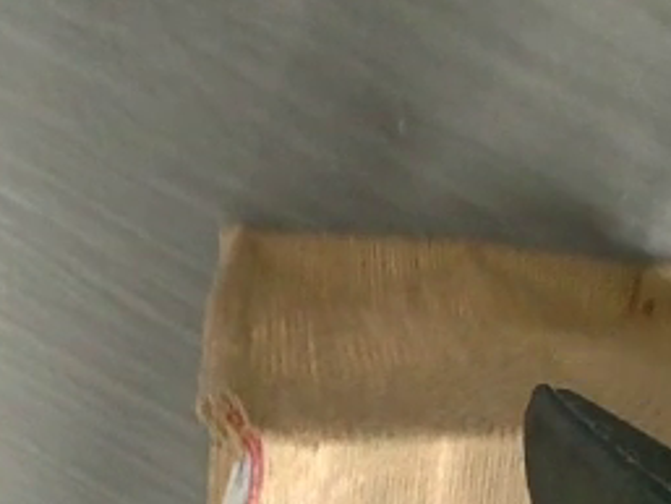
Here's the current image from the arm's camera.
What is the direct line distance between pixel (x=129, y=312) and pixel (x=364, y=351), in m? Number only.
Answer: 0.128
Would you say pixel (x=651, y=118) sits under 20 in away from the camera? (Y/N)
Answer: Y
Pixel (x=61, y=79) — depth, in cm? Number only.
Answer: 30.6
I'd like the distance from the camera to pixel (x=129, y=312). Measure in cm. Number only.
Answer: 31.5
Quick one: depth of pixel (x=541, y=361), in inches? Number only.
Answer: 8.4
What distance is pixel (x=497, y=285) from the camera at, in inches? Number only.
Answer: 11.4
